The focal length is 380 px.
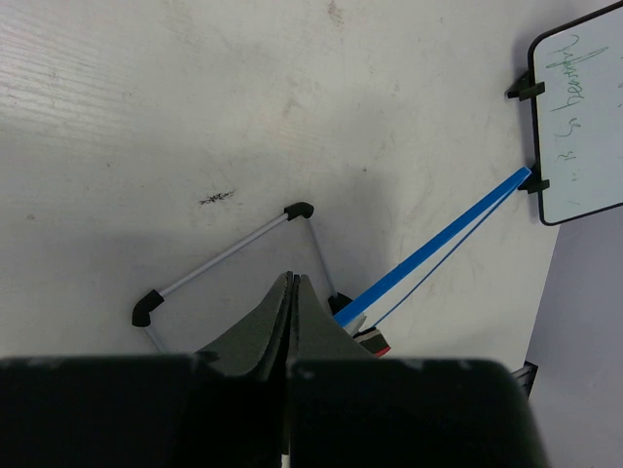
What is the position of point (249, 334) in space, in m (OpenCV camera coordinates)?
(-0.014, 0.022, 0.086)

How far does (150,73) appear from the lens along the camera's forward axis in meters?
0.224

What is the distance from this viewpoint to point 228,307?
0.295 meters

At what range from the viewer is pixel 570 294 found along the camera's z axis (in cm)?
74.4

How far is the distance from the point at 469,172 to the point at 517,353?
44.4 centimetres

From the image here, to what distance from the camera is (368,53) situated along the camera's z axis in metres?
0.325

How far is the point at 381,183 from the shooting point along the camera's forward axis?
0.373 m

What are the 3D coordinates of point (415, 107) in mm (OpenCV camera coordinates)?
(105, -129, 379)

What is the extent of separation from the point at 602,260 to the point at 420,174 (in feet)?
1.744

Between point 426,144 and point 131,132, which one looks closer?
point 131,132

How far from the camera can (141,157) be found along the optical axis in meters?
0.231

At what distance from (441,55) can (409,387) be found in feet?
1.394

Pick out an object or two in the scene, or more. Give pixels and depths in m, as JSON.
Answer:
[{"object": "table", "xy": [195, 117], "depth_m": 0.246}]

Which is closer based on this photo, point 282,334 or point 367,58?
point 282,334

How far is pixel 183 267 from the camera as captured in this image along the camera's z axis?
0.265 meters

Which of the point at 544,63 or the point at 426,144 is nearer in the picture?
the point at 426,144

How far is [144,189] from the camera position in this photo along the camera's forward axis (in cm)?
23.7

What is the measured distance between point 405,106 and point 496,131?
0.189 m
